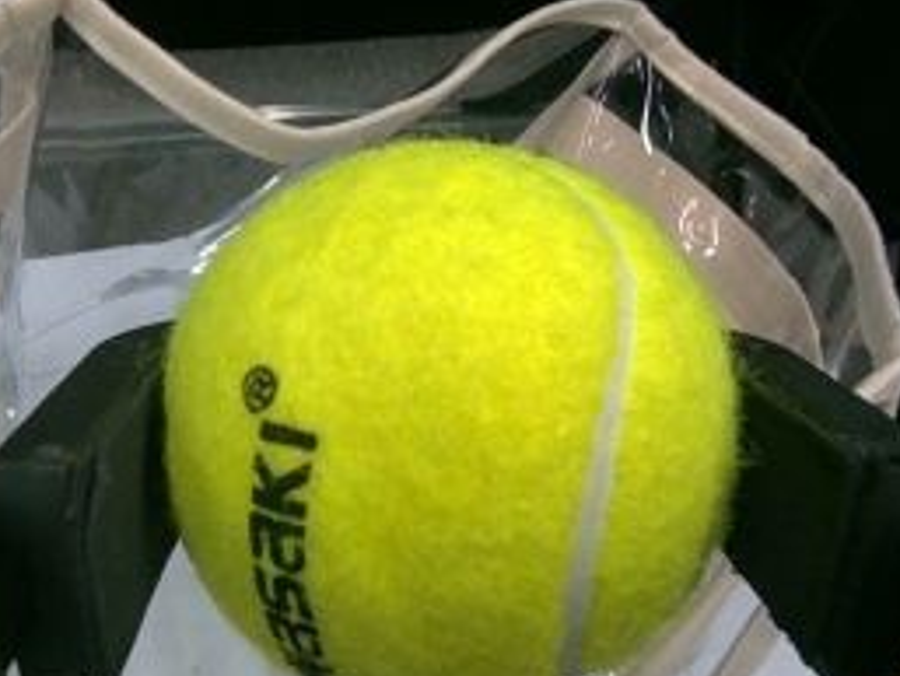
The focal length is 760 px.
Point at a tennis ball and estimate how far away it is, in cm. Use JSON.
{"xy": [450, 387], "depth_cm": 6.5}
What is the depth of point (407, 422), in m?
0.07
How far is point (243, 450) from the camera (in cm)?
7.2
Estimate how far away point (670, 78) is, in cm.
26.8
